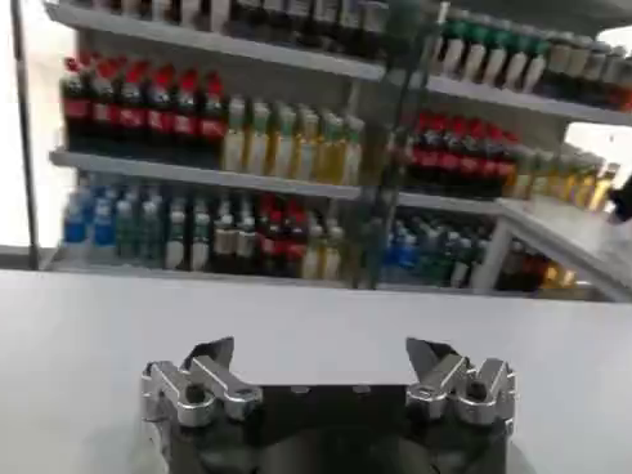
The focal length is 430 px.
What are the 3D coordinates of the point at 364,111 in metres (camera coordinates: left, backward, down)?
(-0.177, -1.562, -0.456)

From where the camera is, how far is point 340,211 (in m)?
1.506

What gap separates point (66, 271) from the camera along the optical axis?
3.854ft

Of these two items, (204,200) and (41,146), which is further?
(41,146)

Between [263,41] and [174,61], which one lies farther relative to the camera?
[174,61]

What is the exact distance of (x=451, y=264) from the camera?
5.069 ft

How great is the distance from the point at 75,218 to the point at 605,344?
1267 millimetres

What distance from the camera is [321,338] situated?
0.473m

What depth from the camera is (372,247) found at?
134.3 cm

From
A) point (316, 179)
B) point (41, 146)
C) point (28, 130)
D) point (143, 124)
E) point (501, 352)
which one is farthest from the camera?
point (41, 146)

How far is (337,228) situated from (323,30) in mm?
595

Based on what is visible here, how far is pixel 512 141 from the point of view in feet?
4.721

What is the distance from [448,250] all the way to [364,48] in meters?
0.733

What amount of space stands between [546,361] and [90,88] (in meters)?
1.176

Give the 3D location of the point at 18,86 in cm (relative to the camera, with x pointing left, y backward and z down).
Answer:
(69.5, -95.9, -35.0)

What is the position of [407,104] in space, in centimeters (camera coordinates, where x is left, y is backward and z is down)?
(-24.2, -114.6, -35.1)

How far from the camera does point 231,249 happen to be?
133.0 centimetres

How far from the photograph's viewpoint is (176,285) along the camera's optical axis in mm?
514

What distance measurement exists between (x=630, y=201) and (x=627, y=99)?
0.419 metres

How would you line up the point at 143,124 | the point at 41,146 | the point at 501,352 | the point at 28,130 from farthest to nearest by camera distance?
the point at 41,146 > the point at 143,124 > the point at 28,130 > the point at 501,352

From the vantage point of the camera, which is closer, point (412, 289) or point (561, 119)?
point (412, 289)

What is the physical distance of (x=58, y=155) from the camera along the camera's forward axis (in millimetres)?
1116

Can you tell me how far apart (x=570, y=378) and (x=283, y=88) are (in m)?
1.298
